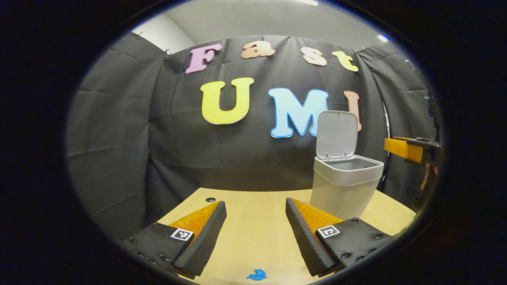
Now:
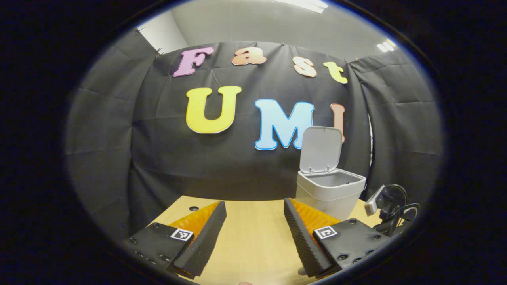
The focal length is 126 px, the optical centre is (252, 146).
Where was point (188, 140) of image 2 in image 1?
[204, 132]
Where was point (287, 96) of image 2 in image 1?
[299, 84]
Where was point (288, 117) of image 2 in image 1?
[302, 104]
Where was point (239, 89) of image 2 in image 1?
[251, 80]
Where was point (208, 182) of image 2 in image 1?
[226, 172]
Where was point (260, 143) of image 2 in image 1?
[276, 131]
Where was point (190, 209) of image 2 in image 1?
[207, 200]
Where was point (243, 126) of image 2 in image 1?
[258, 116]
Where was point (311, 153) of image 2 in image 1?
[327, 138]
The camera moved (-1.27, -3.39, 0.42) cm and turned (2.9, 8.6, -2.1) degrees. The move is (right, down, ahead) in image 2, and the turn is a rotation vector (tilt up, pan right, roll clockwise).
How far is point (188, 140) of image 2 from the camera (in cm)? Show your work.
Match in image 1: (204, 132)
Lens distortion: too large to triangulate
Depth ≈ 67.8 cm
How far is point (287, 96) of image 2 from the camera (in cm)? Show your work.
Match in image 1: (299, 84)
Lens distortion: too large to triangulate
Depth ≈ 71.7 cm
